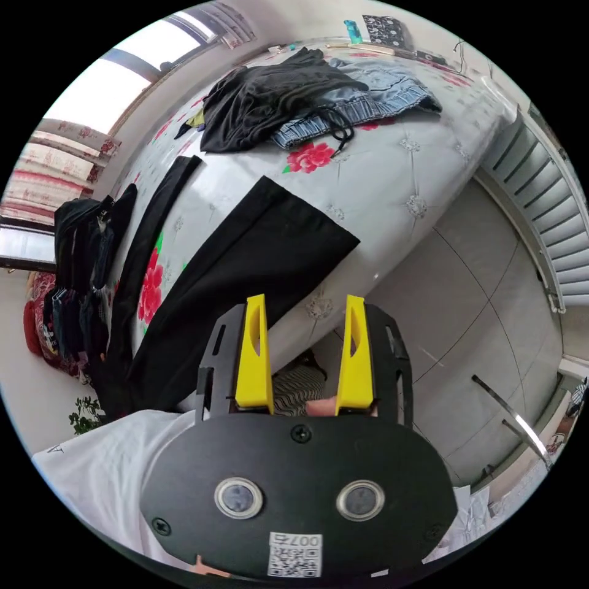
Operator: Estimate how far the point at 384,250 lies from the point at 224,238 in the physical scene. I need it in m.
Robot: 0.275
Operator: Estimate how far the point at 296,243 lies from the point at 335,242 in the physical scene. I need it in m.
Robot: 0.058
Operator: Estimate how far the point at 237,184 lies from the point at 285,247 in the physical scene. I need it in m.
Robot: 0.212
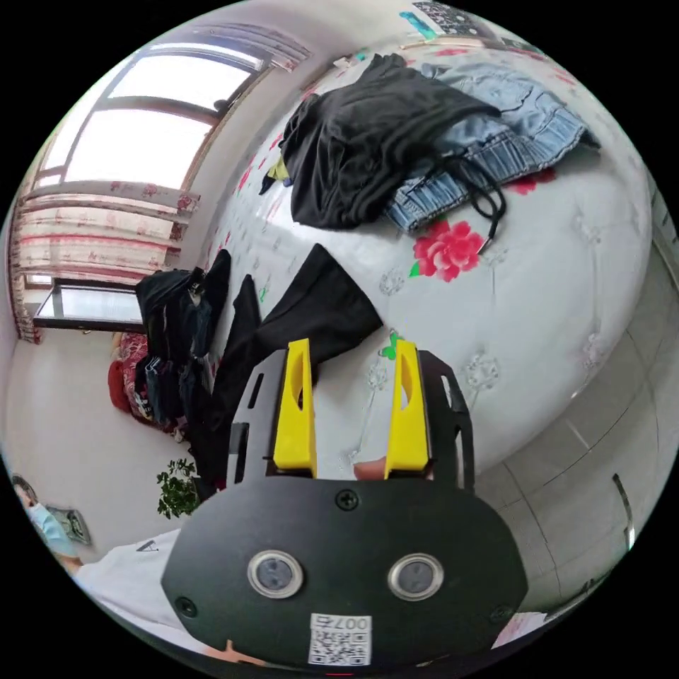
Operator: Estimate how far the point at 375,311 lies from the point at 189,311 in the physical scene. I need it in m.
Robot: 0.926
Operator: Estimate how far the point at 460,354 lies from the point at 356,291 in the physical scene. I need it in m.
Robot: 0.182
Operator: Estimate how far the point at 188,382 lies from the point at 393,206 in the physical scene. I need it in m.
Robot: 1.358
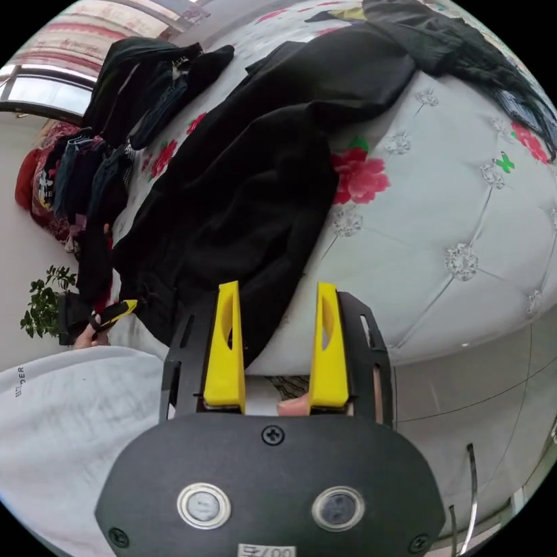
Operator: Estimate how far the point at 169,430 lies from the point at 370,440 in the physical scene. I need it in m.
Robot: 0.060
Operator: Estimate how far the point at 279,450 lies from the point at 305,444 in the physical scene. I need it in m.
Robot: 0.007
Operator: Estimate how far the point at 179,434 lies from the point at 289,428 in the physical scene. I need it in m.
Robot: 0.033
